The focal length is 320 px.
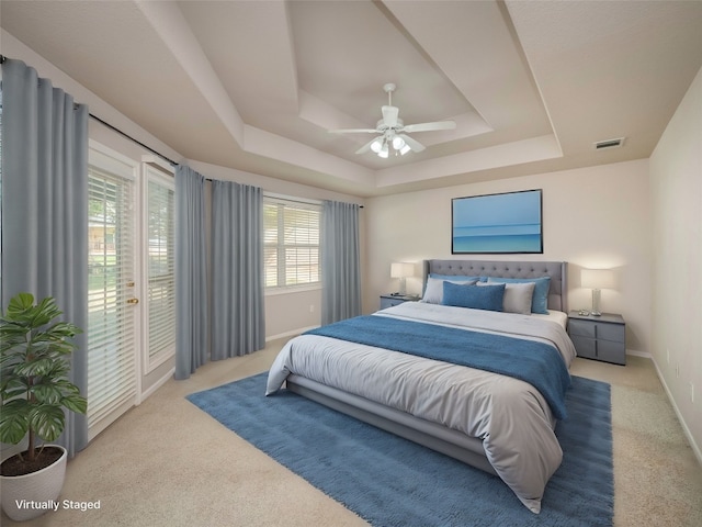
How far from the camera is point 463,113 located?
3678 millimetres

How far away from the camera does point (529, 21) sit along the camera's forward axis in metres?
1.63

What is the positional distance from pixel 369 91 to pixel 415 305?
2589mm

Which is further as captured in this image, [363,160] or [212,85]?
[363,160]

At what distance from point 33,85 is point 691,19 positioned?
133 inches

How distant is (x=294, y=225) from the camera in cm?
515

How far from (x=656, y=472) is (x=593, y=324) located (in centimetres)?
218

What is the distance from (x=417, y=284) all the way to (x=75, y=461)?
15.4ft

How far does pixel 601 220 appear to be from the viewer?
4078mm

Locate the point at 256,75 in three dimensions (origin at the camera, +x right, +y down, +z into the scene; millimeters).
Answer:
(-755, -1497, 2584)

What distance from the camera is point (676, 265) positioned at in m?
2.59

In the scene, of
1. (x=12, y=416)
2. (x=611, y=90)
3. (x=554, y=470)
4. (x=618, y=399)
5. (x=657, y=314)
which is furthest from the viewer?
(x=657, y=314)

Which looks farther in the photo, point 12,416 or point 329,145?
point 329,145

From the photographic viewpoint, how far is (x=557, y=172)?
4340 millimetres

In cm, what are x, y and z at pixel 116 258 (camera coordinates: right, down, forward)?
(-191, -4, 265)

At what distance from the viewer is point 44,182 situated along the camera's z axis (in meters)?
1.85

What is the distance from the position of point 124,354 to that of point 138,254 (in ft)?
2.85

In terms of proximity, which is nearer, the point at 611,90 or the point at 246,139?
the point at 611,90

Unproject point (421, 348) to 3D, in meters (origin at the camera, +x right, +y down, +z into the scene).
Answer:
(0.55, 0.66, 2.54)

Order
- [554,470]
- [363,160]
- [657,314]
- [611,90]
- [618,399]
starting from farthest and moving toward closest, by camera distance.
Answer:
[363,160] → [657,314] → [618,399] → [611,90] → [554,470]

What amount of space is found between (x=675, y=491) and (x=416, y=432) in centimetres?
140

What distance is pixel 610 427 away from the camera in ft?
7.93

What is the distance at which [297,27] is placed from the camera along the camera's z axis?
226 cm
